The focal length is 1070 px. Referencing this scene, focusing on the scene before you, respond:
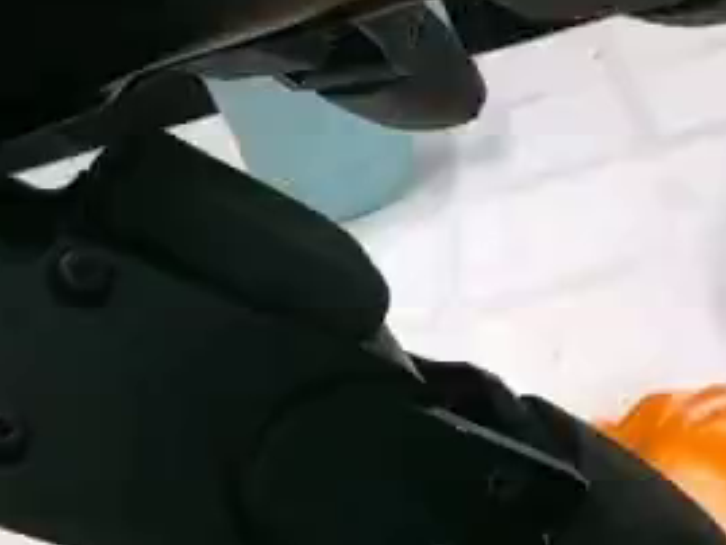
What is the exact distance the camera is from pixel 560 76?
0.539 m

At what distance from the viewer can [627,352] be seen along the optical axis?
32.3cm

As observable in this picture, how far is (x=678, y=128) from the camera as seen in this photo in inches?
17.25

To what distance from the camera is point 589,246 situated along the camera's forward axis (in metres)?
0.383

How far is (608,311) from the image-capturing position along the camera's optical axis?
344 millimetres

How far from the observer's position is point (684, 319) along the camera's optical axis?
32.6 cm

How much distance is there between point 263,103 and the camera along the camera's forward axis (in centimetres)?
44.7

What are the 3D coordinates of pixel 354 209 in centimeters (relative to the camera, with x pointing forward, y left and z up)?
(47.0, 0.2, 2.8)

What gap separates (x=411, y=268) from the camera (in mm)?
419

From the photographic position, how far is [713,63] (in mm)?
485

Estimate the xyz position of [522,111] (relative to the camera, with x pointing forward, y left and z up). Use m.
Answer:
(0.515, -0.078, 0.079)

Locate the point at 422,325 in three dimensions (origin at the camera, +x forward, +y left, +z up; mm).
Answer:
(381, -22, -19)
